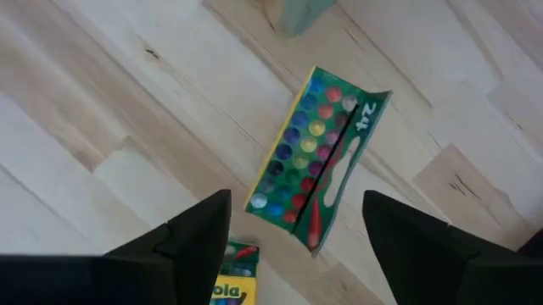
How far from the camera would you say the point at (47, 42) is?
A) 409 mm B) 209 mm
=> B)
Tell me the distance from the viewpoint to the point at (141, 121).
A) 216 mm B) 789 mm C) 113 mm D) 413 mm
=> A)
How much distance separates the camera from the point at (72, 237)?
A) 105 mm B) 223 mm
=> B)
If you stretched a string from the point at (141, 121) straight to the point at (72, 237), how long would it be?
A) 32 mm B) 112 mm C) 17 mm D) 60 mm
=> B)
